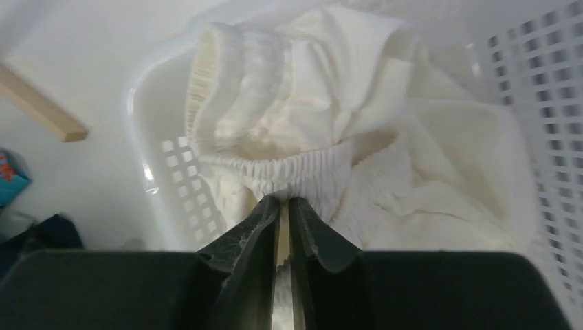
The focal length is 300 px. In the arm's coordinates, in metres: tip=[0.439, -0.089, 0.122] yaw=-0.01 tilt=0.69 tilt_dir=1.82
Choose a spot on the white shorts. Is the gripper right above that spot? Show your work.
White shorts: at (309, 131)
Spot straight below the gripper: (284, 200)
Error right in the image ~ 0.013 m
Error up in the image ~ 0.035 m
Image right, in the arm's axes = (cos(yaw), sin(yaw)) = (cos(-0.01), sin(-0.01)) = (1.000, -0.010)
Image up, in the arm's axes = (-sin(yaw), cos(yaw)) = (0.010, 1.000)
Move = error right * image right + error up * image up = 0.013 * (1.000, -0.010) + 0.035 * (0.010, 1.000) = (0.013, 0.035) m
Target = tip + move = (0.439, -0.089) + (0.013, 0.035) = (0.452, -0.054) m
Distance to move = sqrt(0.013**2 + 0.035**2) = 0.037 m
Lined up (within 0.02 m)? 0.037 >= 0.02, so no
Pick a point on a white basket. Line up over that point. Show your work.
White basket: at (529, 75)
Spot straight below the gripper: (284, 200)
Error right in the image ~ 0.152 m
Error up in the image ~ 0.068 m
Image right, in the arm's axes = (cos(yaw), sin(yaw)) = (cos(-0.01), sin(-0.01)) = (1.000, -0.010)
Image up, in the arm's axes = (-sin(yaw), cos(yaw)) = (0.010, 1.000)
Move = error right * image right + error up * image up = 0.152 * (1.000, -0.010) + 0.068 * (0.010, 1.000) = (0.153, 0.066) m
Target = tip + move = (0.439, -0.089) + (0.153, 0.066) = (0.592, -0.023) m
Distance to move = sqrt(0.153**2 + 0.066**2) = 0.167 m
Lined up already (within 0.02 m)? 0.167 >= 0.02, so no
